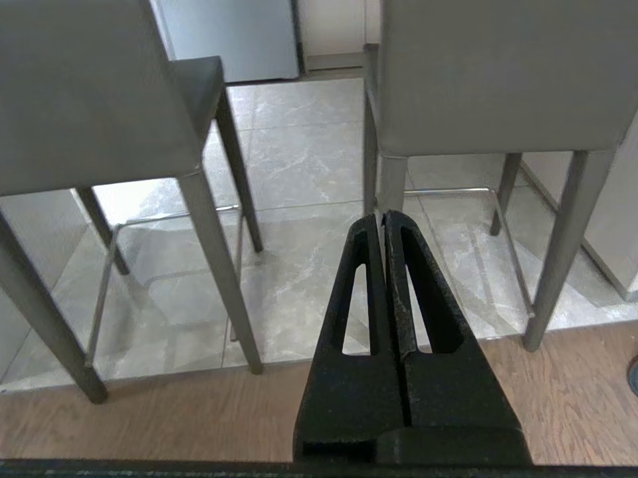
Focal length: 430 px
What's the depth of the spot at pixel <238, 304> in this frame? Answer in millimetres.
807 mm.
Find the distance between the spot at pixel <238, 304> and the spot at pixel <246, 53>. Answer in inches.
63.5 in.
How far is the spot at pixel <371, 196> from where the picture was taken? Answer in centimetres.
113.8 cm.
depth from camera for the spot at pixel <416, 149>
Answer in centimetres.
60.9 cm.
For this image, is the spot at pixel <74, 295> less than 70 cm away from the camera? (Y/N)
N.
